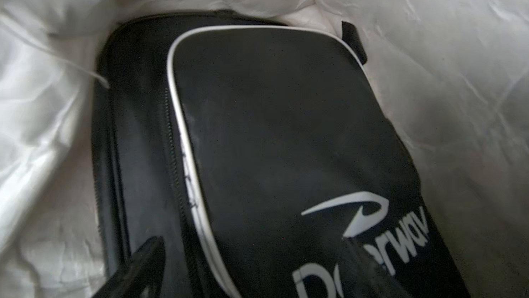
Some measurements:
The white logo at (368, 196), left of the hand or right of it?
Right
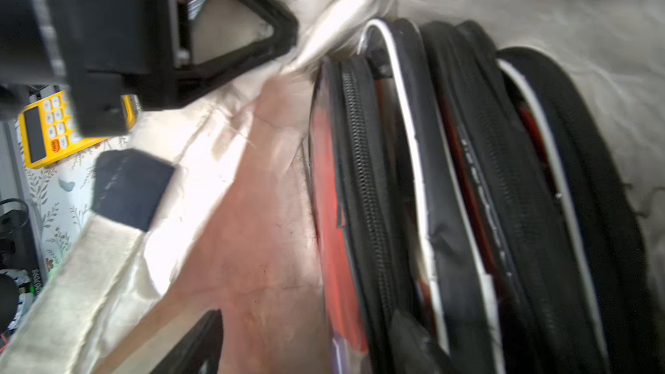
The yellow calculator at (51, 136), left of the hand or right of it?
Left
